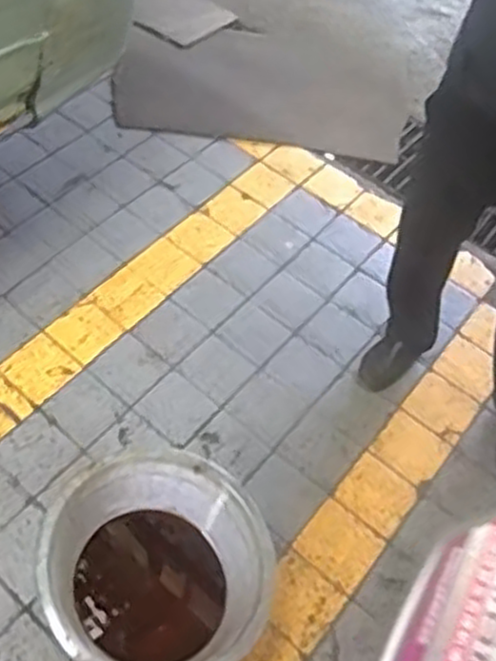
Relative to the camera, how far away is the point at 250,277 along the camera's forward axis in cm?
212.7

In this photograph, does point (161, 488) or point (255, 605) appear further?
point (161, 488)

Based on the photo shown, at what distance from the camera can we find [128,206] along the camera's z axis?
2187 mm

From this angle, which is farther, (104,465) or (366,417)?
(366,417)

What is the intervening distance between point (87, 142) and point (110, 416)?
994mm

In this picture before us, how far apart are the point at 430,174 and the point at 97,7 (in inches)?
35.54

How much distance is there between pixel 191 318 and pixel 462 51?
95.1cm

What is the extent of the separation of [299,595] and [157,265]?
0.925 metres

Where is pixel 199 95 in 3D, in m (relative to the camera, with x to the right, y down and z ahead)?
(-0.166, -0.813, 2.549)

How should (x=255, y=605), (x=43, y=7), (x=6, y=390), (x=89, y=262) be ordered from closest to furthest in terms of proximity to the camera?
(x=255, y=605) < (x=43, y=7) < (x=6, y=390) < (x=89, y=262)

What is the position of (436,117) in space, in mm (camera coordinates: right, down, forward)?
(368, -423, 1515)

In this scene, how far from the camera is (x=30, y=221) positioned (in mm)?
2108

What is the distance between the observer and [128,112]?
244.1 cm

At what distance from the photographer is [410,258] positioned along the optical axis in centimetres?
172.1

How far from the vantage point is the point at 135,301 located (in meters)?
2.009

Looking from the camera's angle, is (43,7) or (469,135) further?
(43,7)

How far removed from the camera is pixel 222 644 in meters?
1.471

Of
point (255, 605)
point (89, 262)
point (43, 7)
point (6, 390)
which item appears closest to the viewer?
point (255, 605)

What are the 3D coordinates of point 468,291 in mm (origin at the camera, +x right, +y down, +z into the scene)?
(622, -119, 2258)

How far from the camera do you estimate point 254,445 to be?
5.996 ft

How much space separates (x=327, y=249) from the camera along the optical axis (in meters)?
2.227

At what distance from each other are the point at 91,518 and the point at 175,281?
0.729 meters

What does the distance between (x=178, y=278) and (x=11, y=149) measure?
27.10 inches
